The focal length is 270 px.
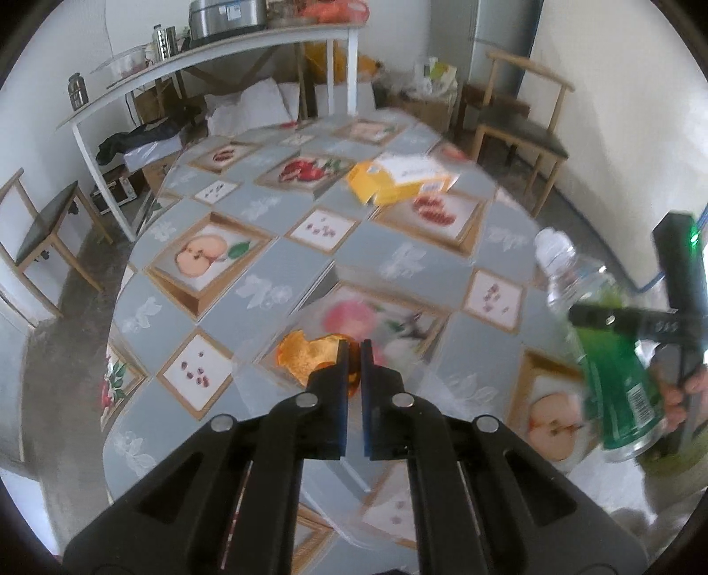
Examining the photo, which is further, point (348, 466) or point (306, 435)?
point (348, 466)

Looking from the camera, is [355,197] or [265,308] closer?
[265,308]

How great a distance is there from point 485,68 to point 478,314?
1936 millimetres

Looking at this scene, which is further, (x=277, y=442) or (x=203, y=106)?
(x=203, y=106)

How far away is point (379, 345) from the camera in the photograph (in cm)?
22.7

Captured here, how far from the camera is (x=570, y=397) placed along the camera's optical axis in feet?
0.610

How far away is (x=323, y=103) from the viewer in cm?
139.8

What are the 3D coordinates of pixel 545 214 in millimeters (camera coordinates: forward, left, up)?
(1131, -975, 349)

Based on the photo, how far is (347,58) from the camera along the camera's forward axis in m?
0.692

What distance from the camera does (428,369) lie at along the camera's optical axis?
0.701 ft

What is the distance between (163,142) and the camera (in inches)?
32.52

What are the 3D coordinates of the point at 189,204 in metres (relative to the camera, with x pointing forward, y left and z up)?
(0.355, 0.258, 0.122)

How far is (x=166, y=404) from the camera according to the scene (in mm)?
179

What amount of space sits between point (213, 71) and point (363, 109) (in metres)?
1.082

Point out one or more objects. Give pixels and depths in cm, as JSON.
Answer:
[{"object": "fruit-print table", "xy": [265, 247], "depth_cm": 29.7}]

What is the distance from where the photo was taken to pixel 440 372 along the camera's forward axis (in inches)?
8.33

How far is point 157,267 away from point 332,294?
0.227 metres

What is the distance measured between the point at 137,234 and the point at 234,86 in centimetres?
110.7
